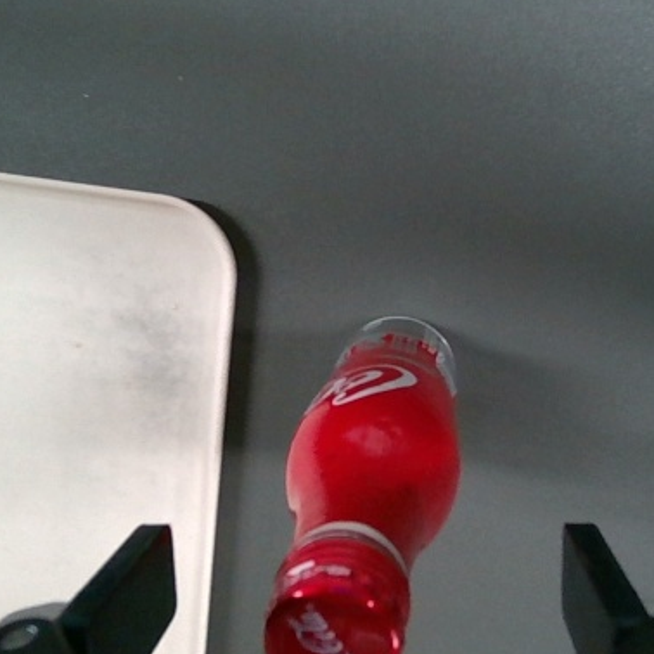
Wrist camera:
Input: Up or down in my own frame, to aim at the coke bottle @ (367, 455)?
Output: Looks like up.
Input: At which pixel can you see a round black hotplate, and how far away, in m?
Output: I can't see the round black hotplate here.
